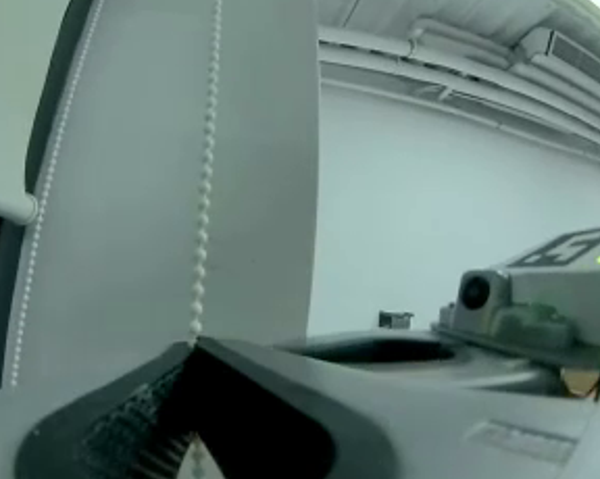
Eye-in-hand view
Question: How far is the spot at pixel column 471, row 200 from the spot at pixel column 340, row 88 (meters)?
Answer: 1.165 meters

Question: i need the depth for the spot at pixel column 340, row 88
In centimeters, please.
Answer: 198.0 centimeters

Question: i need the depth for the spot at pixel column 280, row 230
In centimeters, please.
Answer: 23.8 centimeters

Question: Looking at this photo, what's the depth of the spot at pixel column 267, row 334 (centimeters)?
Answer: 22.7 centimeters

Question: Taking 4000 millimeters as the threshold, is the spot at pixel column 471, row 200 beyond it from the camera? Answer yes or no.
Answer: no

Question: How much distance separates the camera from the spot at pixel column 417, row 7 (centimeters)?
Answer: 168.0 centimeters

